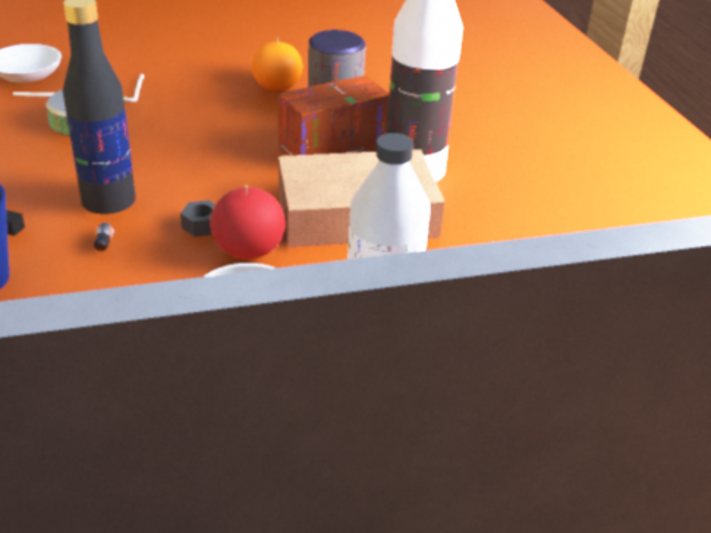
Work out which of the box at <333, 117> and the bowl at <24, 62> is closer to the camera. Reply in plain English.
The box is closest.
From this vantage point, how far off is the bottle at <96, 116>? Reply in plain English.
Around 866 mm.
How much deeper does pixel <312, 208> sit in the image than pixel <667, 226>? Reply in plain English.
Something like 510 mm.
Compute the norm of the vector from the box at <333, 117> to pixel <125, 204>. Reply in plain English.
Close to 263 mm.
Of the two, pixel <358, 100> and pixel <18, 47>, which is closest to the camera? Reply in plain English.
Going with pixel <358, 100>.
Work out how far pixel <71, 401> is from the camera's viewpoint. Reply in plain English.
That's 322 mm.
Can you see whether pixel <420, 240> or pixel <125, 204> is farther from the camera? Reply in plain English.
Pixel <125, 204> is farther.
